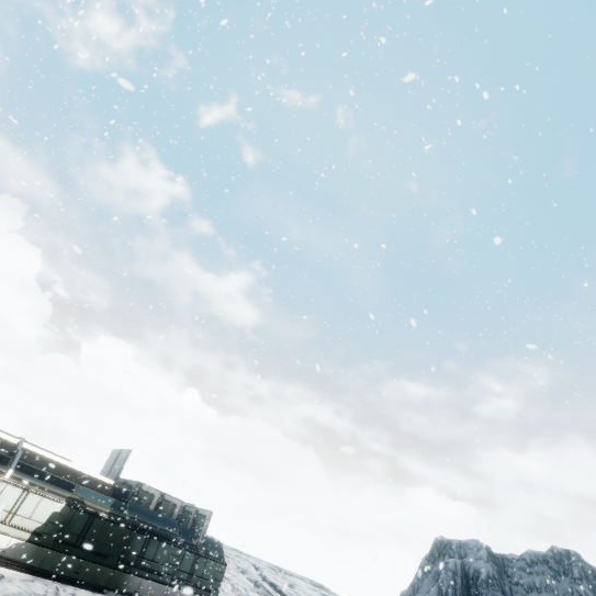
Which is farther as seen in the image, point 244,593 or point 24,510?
point 244,593

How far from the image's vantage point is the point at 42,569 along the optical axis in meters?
16.7

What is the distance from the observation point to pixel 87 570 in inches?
709

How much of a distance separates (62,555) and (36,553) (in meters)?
1.16

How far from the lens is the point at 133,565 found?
19535 millimetres

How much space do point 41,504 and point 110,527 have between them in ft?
12.6

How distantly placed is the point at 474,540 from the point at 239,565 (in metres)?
26.0

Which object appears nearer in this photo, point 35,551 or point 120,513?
point 35,551

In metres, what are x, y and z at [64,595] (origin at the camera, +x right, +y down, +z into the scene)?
(-10.61, 13.27, 16.03)

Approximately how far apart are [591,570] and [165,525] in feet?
107

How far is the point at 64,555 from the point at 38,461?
5029 mm

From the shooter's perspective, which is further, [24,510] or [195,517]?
[195,517]

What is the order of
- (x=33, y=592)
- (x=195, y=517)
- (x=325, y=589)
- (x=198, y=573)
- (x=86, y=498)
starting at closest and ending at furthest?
(x=33, y=592)
(x=86, y=498)
(x=198, y=573)
(x=195, y=517)
(x=325, y=589)

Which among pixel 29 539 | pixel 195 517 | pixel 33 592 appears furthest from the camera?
pixel 195 517

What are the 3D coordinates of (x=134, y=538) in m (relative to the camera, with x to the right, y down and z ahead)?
(-9.23, 13.27, 19.89)

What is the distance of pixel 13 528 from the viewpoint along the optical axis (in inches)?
642

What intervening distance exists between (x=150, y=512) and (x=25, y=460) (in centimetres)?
750

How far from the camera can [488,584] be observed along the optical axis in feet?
94.7

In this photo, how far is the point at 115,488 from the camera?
22.1 m

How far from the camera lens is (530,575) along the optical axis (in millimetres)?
29855

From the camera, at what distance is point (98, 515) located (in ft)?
61.9

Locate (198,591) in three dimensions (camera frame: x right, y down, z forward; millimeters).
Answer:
(-6112, 17339, 21723)

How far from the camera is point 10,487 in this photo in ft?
54.2
